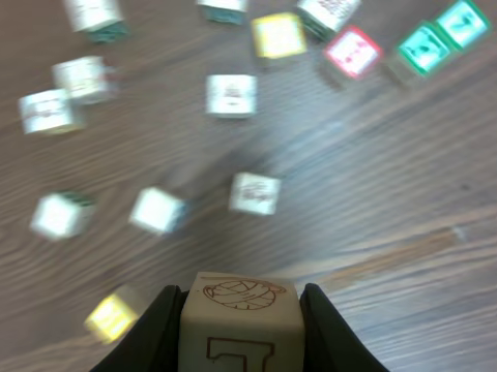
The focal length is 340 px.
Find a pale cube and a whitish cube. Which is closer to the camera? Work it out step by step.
Pale cube: pixel (241, 316), depth ~ 7.9 cm
Whitish cube: pixel (255, 194), depth ~ 26.6 cm
Comparison: 7.9 < 26.6
Answer: pale cube
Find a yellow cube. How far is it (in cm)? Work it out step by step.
Position in the image: (278, 27)
Edges: (254, 41), (302, 31)
Span in pixels = sqrt((302 - 254)**2 + (41 - 31)**2) = 49 px
True span ~ 3.7 cm
Depth = focal length * true span / span in pixels = 340 * 3.7 / 49 = 25.7 cm
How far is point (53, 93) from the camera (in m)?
0.28
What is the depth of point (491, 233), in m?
0.28
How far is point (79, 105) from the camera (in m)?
0.29
